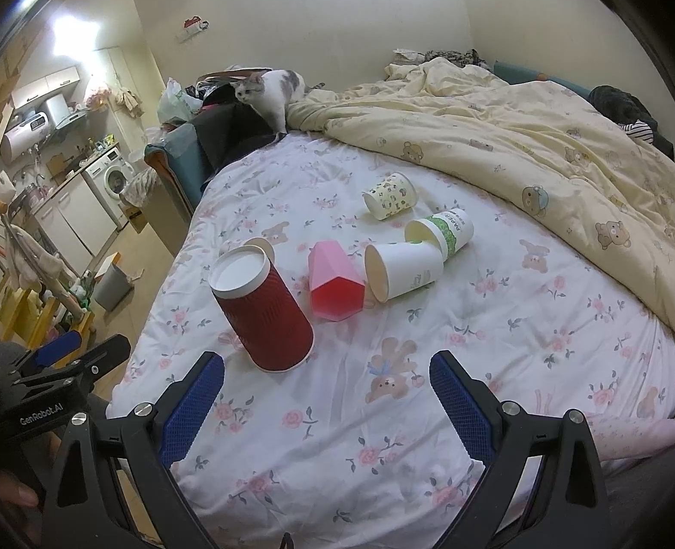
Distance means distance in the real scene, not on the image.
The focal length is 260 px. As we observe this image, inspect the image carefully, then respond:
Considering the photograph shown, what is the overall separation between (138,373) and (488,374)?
0.432m

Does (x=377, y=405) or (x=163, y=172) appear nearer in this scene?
(x=377, y=405)

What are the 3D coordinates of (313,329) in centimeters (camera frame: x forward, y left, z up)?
(31.9, 2.9, -6.7)

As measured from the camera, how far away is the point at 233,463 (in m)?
0.197

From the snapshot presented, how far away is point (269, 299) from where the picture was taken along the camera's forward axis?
0.759 ft

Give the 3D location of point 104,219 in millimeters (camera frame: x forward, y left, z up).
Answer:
(1828, 2315, 572)

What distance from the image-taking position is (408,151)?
0.530 metres

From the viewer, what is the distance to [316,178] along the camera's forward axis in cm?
59.2

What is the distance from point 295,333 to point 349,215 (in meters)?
0.272

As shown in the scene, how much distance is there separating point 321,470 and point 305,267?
278mm

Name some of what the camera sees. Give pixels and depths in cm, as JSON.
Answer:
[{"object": "red cup", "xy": [263, 310], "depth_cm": 23.1}]

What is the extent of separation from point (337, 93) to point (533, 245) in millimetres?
1476

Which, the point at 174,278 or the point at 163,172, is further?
the point at 163,172

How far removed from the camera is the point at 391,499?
6.38 inches

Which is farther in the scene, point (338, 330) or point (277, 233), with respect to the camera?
point (277, 233)

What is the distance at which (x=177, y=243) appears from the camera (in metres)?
0.986

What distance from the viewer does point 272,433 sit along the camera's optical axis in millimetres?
227

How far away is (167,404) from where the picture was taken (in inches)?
2.60
